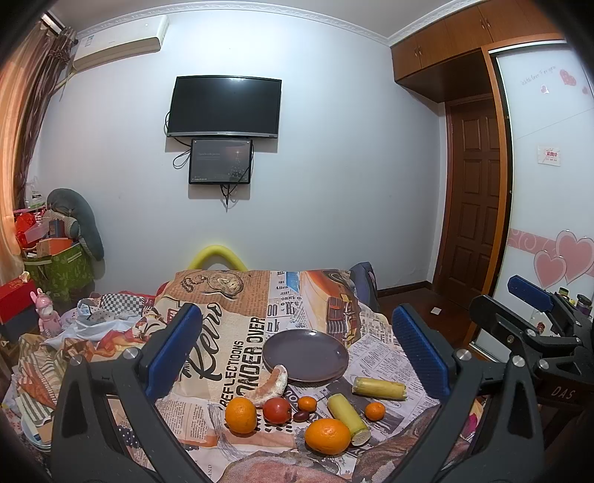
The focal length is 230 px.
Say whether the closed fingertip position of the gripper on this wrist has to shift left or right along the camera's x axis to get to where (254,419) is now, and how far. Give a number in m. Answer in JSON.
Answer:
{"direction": "left", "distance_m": 0.067}

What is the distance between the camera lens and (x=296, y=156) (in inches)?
59.89

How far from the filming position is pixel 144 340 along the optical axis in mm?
394

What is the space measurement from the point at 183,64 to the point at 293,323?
5.768 ft

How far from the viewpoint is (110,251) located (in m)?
1.23

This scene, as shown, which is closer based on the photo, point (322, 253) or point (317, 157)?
point (317, 157)

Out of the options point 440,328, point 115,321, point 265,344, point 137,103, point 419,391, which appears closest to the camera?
point 419,391

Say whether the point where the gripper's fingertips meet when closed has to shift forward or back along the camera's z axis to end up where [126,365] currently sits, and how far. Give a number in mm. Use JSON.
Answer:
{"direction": "back", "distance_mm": 75}

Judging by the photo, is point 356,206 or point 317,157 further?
point 356,206

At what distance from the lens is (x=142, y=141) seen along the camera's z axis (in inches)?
45.95

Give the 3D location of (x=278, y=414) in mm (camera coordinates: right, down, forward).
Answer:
(-31, 278, 284)

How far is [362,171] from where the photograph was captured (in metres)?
1.70

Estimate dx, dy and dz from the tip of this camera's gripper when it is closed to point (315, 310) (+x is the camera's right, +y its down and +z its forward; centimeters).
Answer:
(5.3, 18.3, 54.8)

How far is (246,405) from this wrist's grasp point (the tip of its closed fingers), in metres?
0.28

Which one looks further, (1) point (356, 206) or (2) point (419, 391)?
(1) point (356, 206)

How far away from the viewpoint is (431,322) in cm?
156.8

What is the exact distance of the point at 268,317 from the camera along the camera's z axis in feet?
2.14

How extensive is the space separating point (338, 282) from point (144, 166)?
4.562ft

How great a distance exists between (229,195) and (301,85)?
0.97 m

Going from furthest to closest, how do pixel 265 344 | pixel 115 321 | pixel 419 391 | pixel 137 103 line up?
1. pixel 137 103
2. pixel 115 321
3. pixel 265 344
4. pixel 419 391

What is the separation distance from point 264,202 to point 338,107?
0.93m

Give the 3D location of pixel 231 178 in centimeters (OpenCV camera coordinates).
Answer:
(-41.2, -38.0, 135.1)

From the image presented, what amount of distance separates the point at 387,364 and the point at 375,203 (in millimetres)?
1534

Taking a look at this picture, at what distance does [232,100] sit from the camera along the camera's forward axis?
1.24 metres

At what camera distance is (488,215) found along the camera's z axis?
1.47 metres

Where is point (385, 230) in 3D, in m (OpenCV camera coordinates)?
(0.768, -0.078, 1.888)

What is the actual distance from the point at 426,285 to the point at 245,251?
1.94 meters
